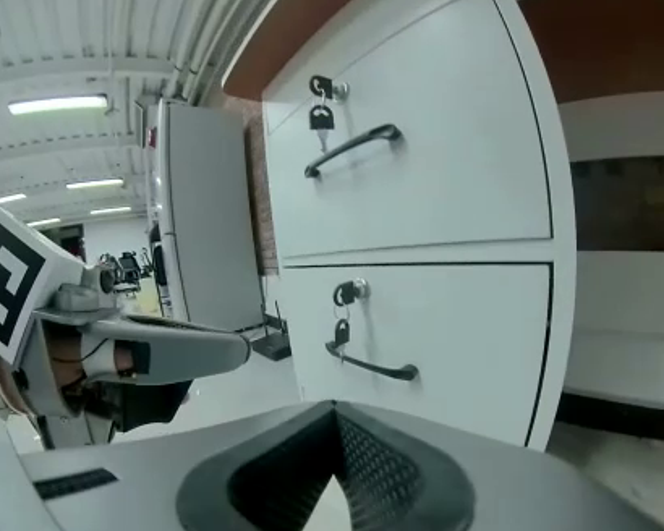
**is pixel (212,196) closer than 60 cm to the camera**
No.

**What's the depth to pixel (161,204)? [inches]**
About 50.4 in.

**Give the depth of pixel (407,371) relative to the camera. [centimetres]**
I'd estimate 18.0 cm.

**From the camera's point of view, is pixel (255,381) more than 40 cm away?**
Yes.

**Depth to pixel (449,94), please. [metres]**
Looks like 0.135 m.

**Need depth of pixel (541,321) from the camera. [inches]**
About 4.4 in from the camera.

